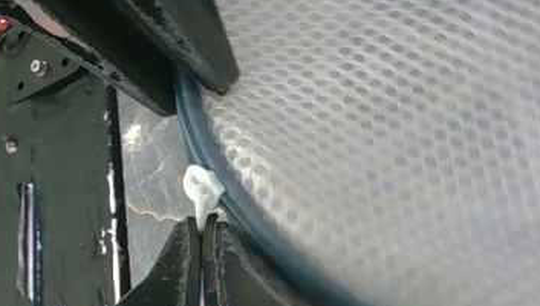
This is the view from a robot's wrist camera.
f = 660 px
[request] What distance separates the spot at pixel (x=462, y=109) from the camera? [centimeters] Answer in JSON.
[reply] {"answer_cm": 13.7}
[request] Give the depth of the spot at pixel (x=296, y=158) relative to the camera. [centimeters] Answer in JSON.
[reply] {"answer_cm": 13.9}
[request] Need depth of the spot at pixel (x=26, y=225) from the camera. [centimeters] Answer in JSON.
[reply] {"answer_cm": 38.5}
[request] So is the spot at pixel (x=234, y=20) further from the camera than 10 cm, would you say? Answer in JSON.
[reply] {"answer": true}
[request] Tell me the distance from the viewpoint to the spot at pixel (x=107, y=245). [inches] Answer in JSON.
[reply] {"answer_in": 14.0}
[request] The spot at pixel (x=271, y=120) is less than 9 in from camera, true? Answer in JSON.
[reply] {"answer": true}
